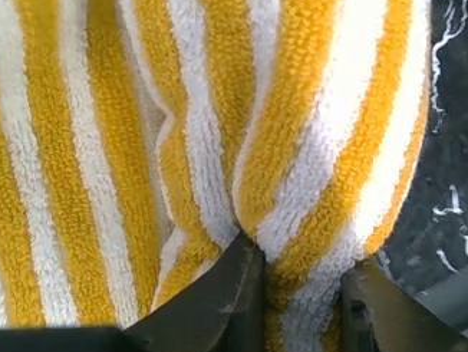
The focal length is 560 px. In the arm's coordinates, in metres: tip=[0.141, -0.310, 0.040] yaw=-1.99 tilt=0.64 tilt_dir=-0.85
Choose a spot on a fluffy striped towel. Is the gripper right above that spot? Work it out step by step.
Fluffy striped towel: at (142, 36)
Where the gripper would land: (275, 204)
Gap right in the picture ≈ -0.038 m
Gap up in the picture ≈ 0.055 m
Picture right, in the arm's axes = (cos(yaw), sin(yaw)) = (cos(-1.99), sin(-1.99)) = (-0.407, -0.913)
Picture up, in the arm's axes = (-sin(yaw), cos(yaw)) = (0.913, -0.407)
Move = gap right * picture right + gap up * picture up = -0.038 * (-0.407, -0.913) + 0.055 * (0.913, -0.407) = (0.066, 0.012) m
New position = tip + move = (0.141, -0.310) + (0.066, 0.012) = (0.207, -0.298) m
Length of the move = sqrt(0.066^2 + 0.012^2) = 0.067 m
Lined up (within 0.02 m)? 0.067 >= 0.02, so no
